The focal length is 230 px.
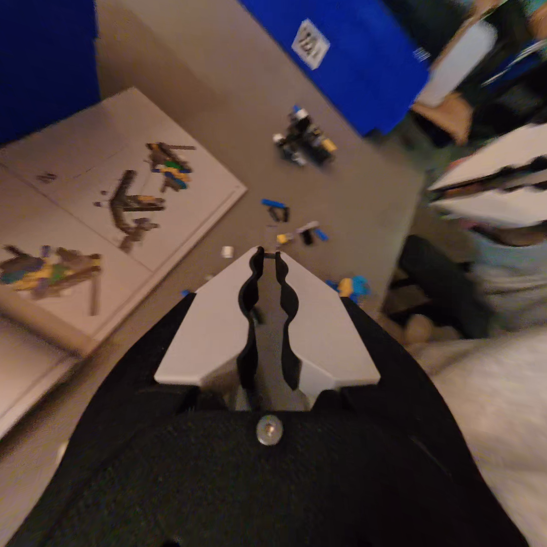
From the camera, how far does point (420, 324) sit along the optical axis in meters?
0.37

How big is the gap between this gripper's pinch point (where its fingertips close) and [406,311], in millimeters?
434

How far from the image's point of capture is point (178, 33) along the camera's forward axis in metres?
0.24

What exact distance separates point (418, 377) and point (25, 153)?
247mm

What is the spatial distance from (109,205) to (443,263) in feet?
1.43

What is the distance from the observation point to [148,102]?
201mm

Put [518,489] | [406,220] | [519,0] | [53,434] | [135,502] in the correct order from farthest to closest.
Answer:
[519,0]
[406,220]
[518,489]
[53,434]
[135,502]

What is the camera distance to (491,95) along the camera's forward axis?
1.09 meters

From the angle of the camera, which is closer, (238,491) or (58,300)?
(238,491)

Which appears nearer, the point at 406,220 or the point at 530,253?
the point at 530,253

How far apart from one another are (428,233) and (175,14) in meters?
1.89

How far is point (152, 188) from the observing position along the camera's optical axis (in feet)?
0.60

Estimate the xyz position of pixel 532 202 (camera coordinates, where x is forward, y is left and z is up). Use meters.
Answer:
(0.141, -0.159, 0.044)

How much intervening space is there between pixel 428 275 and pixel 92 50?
16.64 inches

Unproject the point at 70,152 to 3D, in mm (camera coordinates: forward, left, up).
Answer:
(163, 144, 86)

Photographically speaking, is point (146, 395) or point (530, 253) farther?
point (530, 253)

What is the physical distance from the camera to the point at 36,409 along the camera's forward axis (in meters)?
0.12

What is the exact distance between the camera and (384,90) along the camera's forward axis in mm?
289

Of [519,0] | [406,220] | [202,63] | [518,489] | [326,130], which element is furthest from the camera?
[519,0]

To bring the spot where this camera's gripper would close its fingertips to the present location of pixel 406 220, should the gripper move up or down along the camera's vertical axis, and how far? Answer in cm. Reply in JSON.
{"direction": "up", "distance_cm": 6.6}

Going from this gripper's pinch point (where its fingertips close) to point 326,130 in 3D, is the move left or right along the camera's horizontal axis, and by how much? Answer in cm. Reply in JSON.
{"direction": "right", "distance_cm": 7.2}

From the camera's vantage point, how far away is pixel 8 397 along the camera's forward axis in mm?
103

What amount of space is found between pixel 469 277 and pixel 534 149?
32.2 centimetres

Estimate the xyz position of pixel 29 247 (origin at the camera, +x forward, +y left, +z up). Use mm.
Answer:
(139, 148, 16)

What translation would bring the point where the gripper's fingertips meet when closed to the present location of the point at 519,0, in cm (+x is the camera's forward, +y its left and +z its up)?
(140.3, -166.6, 183.7)

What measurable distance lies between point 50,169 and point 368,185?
1.111 feet

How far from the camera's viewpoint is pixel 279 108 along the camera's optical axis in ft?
0.93
